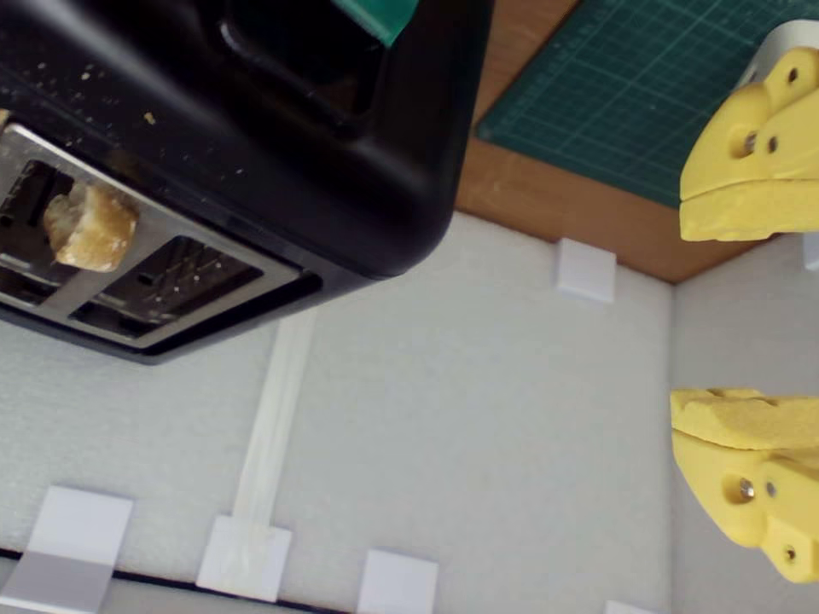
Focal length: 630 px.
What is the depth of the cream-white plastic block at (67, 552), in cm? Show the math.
Actual size ≈ 7.2 cm
Opposite edges: (29, 540), (114, 567)
Size in pixels = √((114 − 29)² + (567 − 540)²) = 89 px
Distance from the camera = focal length × actual size / size in pixels = 630 × 7.2 / 89 = 51.0 cm
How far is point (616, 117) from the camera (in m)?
0.579
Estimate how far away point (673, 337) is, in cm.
77.8
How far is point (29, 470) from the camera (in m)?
0.547
